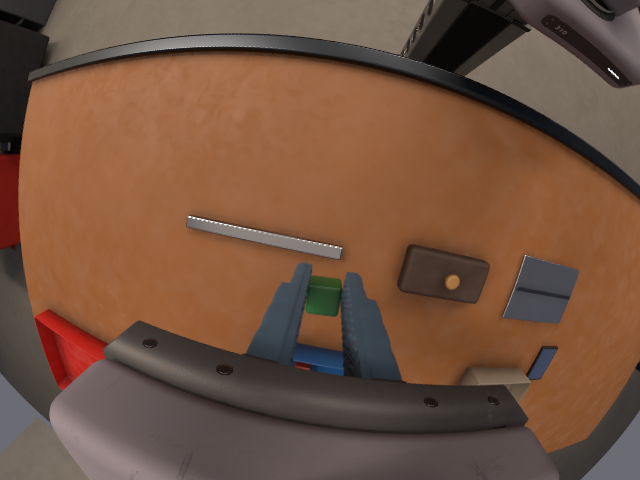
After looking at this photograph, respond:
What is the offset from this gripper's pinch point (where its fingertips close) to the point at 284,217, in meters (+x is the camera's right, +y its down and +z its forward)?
(-0.056, -0.064, 0.181)

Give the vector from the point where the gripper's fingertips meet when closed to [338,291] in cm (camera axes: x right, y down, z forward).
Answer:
(0.9, 0.6, -0.5)

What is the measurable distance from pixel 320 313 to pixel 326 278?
28mm

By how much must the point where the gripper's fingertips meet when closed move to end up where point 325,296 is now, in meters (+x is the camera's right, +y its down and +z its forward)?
(-0.001, 0.010, -0.004)

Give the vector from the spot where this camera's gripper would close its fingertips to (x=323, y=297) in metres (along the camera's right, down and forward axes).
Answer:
(-0.002, 0.011, -0.003)

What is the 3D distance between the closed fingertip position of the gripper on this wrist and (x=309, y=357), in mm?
241

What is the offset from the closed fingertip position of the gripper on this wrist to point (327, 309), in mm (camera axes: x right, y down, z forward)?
(1, 21, -1)

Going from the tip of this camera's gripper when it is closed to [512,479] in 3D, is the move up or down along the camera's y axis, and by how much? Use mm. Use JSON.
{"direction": "down", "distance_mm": 23}

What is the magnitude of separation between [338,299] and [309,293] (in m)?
0.02

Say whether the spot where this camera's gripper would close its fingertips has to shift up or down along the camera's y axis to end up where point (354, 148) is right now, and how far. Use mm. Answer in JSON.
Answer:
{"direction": "up", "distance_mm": 158}

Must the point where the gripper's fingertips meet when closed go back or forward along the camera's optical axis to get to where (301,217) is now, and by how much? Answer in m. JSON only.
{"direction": "forward", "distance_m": 0.179}

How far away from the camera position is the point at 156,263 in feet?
1.36

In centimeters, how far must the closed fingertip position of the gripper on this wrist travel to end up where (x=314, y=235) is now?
18.8

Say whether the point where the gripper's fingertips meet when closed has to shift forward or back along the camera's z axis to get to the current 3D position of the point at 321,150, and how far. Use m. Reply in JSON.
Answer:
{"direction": "forward", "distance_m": 0.158}

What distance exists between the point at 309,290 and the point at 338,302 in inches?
0.94

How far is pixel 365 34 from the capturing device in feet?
3.39

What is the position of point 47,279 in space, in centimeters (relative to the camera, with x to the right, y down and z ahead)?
(-70.3, 10.2, 45.1)

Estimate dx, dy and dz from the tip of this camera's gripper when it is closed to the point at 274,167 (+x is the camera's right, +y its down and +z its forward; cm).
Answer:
(-6.9, -13.4, 16.6)

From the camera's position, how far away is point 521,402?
45.2 cm

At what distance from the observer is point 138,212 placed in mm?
397
